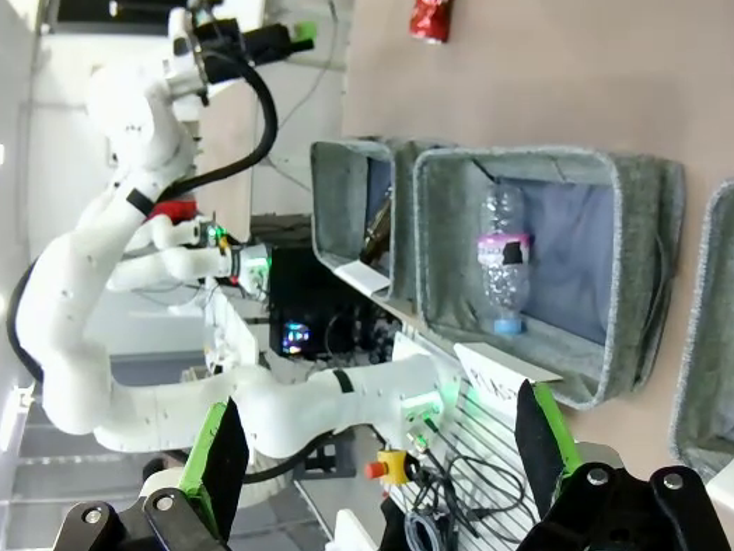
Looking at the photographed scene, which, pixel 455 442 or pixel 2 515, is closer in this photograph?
pixel 455 442

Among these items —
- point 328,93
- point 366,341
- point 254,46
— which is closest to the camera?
point 254,46

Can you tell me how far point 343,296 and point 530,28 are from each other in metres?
1.655

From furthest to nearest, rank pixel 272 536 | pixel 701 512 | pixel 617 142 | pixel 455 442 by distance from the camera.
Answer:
pixel 272 536
pixel 455 442
pixel 617 142
pixel 701 512

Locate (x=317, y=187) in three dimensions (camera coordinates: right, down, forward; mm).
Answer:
(-87, -156, 891)

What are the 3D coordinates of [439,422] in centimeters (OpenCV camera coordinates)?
(14.0, 28.4, 95.8)

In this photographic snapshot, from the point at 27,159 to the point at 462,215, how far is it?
601.9cm

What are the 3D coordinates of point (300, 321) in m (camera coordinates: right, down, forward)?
(-0.347, 0.241, 2.650)

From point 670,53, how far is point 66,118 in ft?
20.409

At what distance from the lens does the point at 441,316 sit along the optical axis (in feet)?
2.089

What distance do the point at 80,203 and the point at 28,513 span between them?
3576 millimetres

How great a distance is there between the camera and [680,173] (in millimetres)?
396

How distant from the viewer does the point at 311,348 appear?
275.1cm

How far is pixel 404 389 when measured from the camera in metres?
0.956

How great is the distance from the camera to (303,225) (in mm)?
2527

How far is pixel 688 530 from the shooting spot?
0.078 metres

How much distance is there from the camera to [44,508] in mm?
3186

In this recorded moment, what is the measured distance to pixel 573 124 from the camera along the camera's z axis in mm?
512

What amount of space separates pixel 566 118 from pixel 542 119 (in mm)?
37

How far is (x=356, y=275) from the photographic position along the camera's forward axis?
0.818 m

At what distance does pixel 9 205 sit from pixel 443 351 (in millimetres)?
5069

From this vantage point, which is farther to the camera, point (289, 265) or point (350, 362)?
point (350, 362)

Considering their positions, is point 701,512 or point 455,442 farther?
point 455,442
